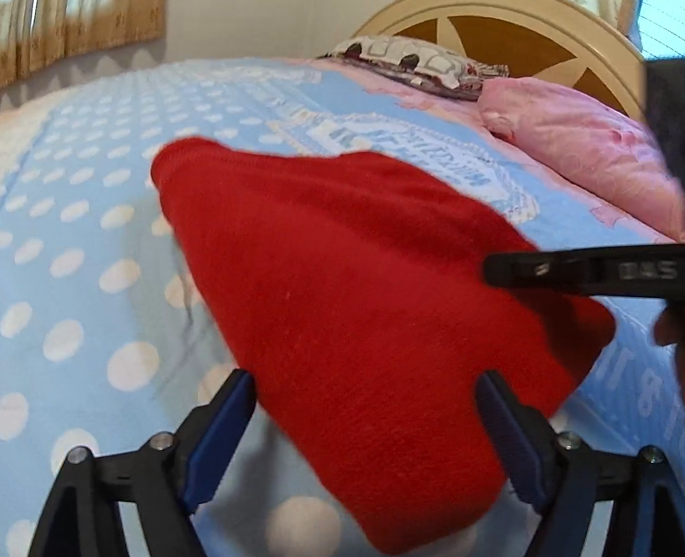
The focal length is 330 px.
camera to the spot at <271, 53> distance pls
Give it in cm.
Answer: The camera is 169.1 cm from the spot at <271, 53>.
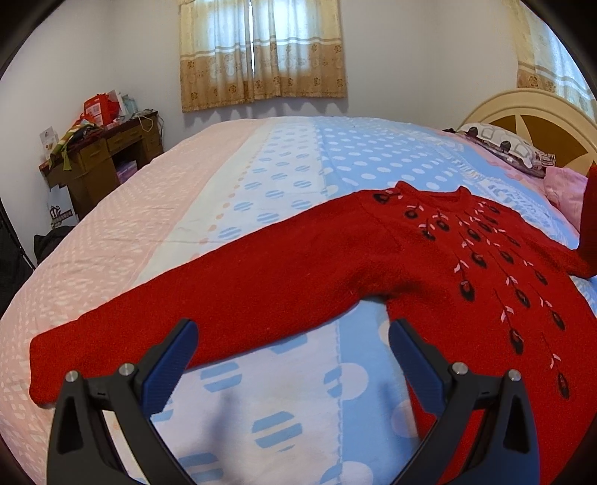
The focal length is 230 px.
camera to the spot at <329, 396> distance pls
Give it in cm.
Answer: The camera is 12.8 cm from the spot at <329, 396>.
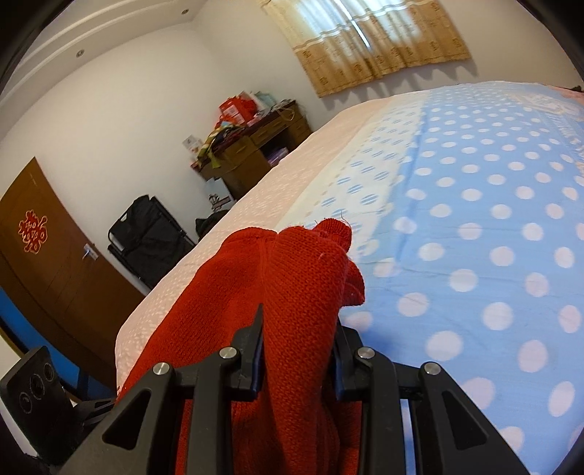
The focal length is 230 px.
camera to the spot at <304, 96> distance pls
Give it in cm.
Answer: The camera is 192.0 cm from the spot at <304, 96>.
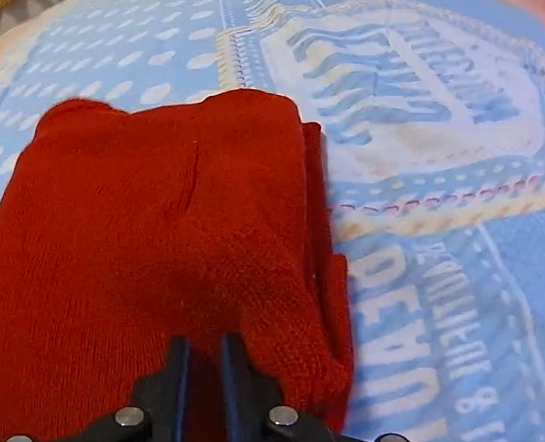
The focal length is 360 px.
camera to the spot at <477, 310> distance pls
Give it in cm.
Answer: The camera is 14.0 cm from the spot at <477, 310>.
